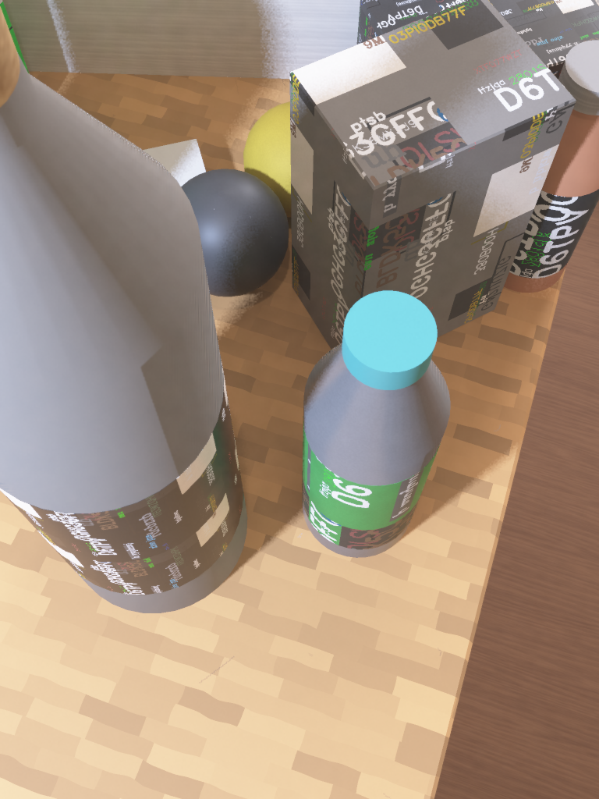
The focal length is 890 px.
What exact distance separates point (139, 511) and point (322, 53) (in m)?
0.360

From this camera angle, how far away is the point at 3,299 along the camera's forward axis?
19.2 centimetres

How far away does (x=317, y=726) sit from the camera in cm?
40.0

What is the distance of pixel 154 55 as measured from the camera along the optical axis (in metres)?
0.549

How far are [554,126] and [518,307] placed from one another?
150 millimetres

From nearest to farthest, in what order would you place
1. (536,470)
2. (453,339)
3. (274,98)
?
(453,339)
(274,98)
(536,470)

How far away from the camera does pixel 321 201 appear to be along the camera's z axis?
38.7cm

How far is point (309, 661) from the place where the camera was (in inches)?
16.24

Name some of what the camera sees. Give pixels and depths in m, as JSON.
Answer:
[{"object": "bottle", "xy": [372, 425], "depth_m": 0.307}]

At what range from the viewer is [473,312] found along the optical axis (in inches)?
18.85

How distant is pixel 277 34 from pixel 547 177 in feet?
0.687

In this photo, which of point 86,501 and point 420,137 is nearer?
point 86,501

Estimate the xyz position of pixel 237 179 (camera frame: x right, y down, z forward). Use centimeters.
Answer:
(-3.1, -11.1, 45.0)

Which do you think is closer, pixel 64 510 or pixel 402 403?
pixel 64 510

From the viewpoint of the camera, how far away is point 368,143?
1.105 ft

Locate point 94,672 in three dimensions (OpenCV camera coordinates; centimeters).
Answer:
(-9.4, 12.6, 41.0)

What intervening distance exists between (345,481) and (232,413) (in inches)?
5.40

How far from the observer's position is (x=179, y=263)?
22.0 cm
